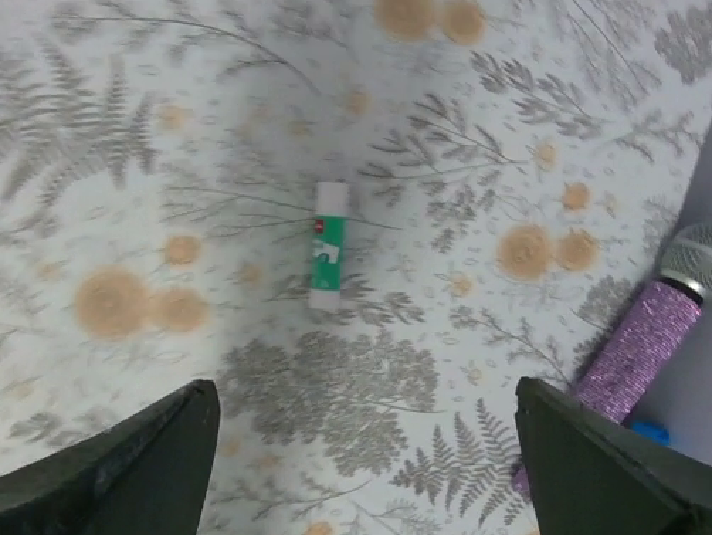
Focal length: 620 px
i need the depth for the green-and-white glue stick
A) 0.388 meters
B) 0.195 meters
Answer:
A) 0.388 meters
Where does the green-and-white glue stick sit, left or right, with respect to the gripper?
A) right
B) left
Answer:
B) left
